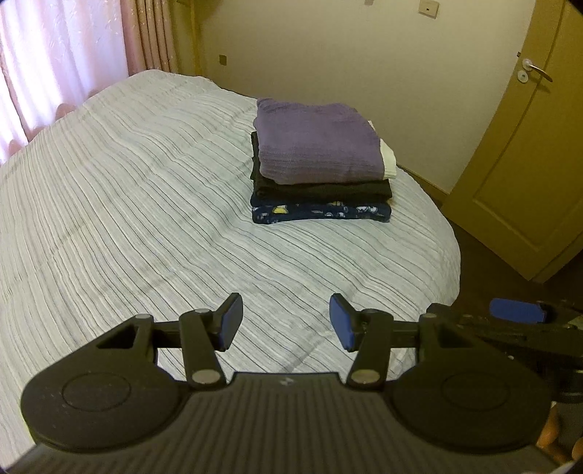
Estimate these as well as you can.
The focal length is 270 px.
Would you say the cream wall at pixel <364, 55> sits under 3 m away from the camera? Yep
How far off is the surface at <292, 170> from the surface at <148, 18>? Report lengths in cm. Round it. 166 cm
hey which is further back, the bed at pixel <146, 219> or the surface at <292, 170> The bed at pixel <146, 219>
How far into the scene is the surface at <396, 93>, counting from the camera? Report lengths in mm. 1262 mm
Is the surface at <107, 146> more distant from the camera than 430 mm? Yep
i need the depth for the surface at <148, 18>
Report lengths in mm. 1141 mm
